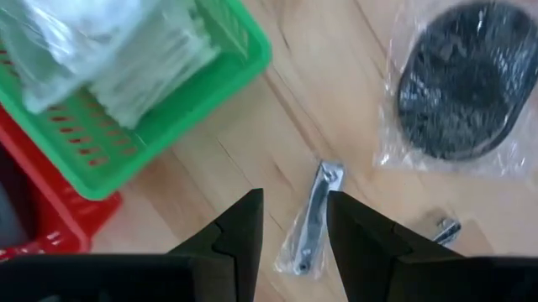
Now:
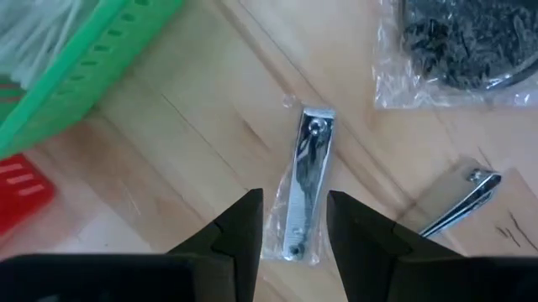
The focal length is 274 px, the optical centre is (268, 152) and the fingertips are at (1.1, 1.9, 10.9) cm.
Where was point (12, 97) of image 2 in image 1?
[121, 140]
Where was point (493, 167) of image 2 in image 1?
[456, 217]
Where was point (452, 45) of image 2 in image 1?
[430, 127]
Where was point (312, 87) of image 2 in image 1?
[329, 146]
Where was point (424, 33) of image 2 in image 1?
[411, 117]
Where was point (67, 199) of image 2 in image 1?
[132, 211]
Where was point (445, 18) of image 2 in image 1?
[426, 109]
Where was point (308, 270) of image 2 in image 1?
[312, 284]
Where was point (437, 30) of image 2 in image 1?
[420, 116]
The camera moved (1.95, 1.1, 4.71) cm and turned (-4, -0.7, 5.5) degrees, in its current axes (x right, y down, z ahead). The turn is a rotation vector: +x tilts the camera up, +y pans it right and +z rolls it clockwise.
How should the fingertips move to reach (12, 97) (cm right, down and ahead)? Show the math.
In image 1: (121, 140)
Lens distortion: small
Without the rotation = (121, 140) rotated by (4, 0.7, -5.5) degrees = (123, 135)
Parallax in x = 123 - 12 = 111 px
Pixels from centre = 123 - 268 = -145 px
Depth = (focal length · move right - pixels from centre · move ahead) / parallax = (274 · 1.95 - (-145) · 4.71) / 111 = (534.3 - (-682.95)) / 111 = 1217.25 / 111 = 11.0 cm
Right of the camera = (x - centre x) · depth / focal length = (12 - 268) · 11.0 / 274 = -10.3 cm
Down from the camera = (y - centre y) · depth / focal length = (97 - 152) · 11.0 / 274 = -2.2 cm
From the fingertips = (right, down, depth) - fingertips = (-10.3, -2.2, 11.0) - (1.1, 1.9, 10.9) = (-11.4, -4.1, 0.1) cm
Between the fingers? no
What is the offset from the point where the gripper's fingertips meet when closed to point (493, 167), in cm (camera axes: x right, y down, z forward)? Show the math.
In image 1: (456, 217)
Lens distortion: small
Without the rotation = (456, 217) rotated by (4, 0.7, -5.5) degrees = (463, 179)
Parallax in x = 463 - 493 = -30 px
Pixels from centre = 463 - 268 = 195 px
Depth = (focal length · move right - pixels from centre · move ahead) / parallax = (274 · 1.95 - 195 · 4.71) / (-30) = (534.3 - 918.45) / (-30) = -384.15 / (-30) = 12.8 cm
Right of the camera = (x - centre x) · depth / focal length = (493 - 268) · 12.8 / 274 = 10.5 cm
Down from the camera = (y - centre y) · depth / focal length = (167 - 152) · 12.8 / 274 = 0.7 cm
From the fingertips = (right, down, depth) - fingertips = (10.5, 0.7, 12.8) - (1.1, 1.9, 10.9) = (9.4, -1.2, 1.9) cm
Between the fingers? no
